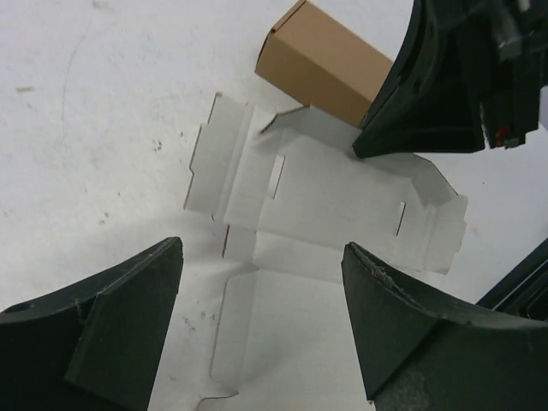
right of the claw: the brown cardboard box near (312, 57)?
Yes
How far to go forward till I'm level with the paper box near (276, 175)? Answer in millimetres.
About 82 mm
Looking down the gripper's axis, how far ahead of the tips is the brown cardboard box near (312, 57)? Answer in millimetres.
About 252 mm
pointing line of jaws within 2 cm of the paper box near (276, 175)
No
